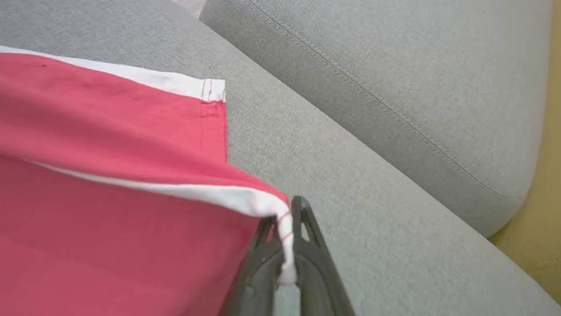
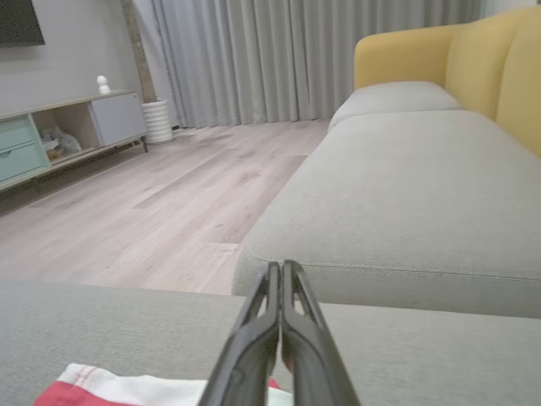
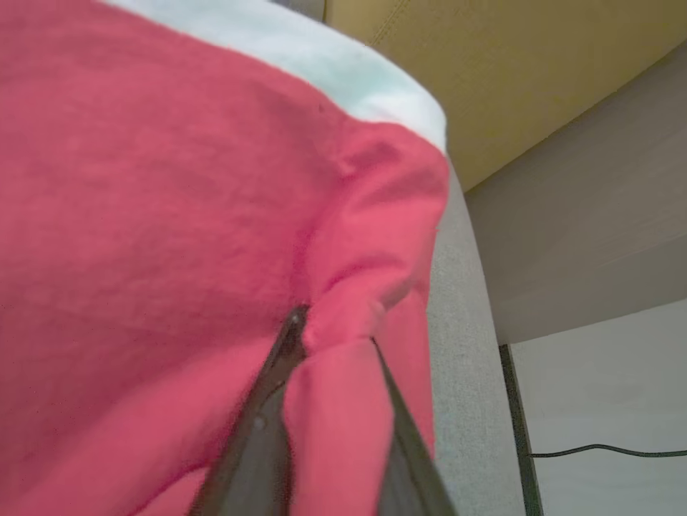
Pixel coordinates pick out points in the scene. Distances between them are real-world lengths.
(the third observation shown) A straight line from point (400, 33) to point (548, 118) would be 233 mm long.
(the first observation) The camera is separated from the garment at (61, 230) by 150 mm.
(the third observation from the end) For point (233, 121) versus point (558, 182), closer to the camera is point (233, 121).
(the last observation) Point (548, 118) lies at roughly 478 mm from the camera.
